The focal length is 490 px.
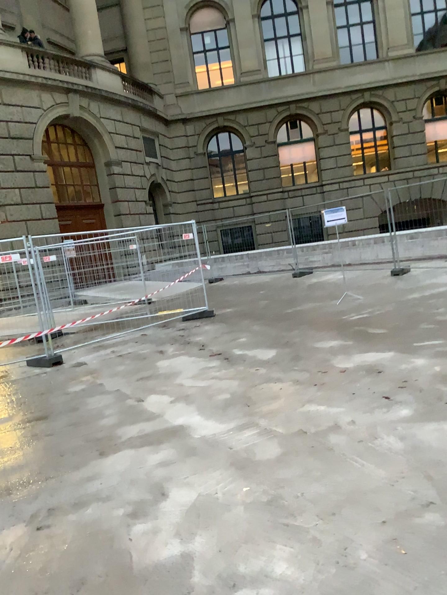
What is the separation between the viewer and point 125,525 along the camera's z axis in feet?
8.56

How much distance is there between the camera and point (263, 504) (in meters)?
2.63

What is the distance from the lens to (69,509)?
2.90 meters

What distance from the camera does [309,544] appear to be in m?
2.22

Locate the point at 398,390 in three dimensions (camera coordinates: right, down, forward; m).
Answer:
(1.42, 0.81, 4.00)

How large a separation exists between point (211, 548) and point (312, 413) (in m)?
1.71

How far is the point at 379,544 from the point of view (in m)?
2.15

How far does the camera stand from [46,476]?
342 centimetres

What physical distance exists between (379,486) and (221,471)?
3.16 feet

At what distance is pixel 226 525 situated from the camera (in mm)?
2480

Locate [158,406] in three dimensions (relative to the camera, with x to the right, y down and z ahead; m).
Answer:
(-0.60, 1.08, 4.59)

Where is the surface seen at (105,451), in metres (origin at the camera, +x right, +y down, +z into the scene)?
(-0.88, 1.20, 3.70)

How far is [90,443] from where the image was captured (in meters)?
3.89

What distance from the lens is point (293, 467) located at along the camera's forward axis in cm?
300
